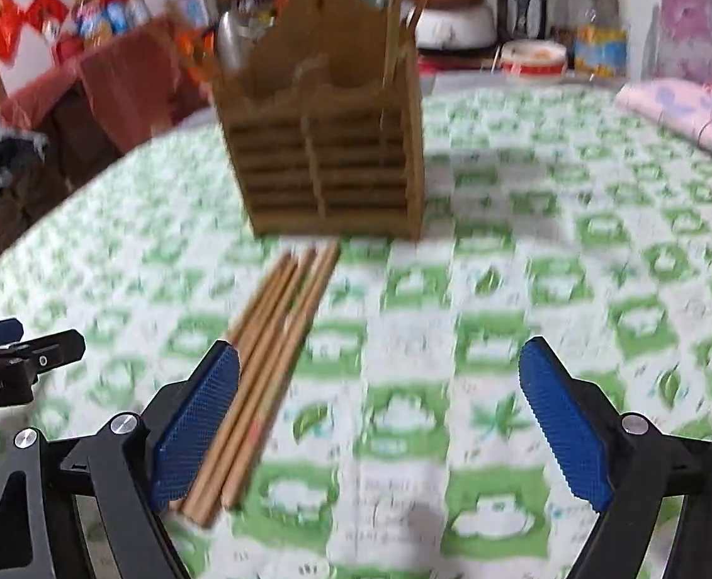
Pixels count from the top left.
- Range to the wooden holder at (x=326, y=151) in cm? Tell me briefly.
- Roughly 25.6 cm from the viewpoint.
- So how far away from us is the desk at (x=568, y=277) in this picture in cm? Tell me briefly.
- Estimated at 22.3 cm.
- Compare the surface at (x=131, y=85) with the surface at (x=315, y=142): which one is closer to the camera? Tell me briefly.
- the surface at (x=315, y=142)
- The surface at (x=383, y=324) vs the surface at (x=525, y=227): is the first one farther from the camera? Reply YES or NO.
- NO.
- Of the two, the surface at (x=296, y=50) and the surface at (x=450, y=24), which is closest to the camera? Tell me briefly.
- It looks like the surface at (x=296, y=50) is nearer.
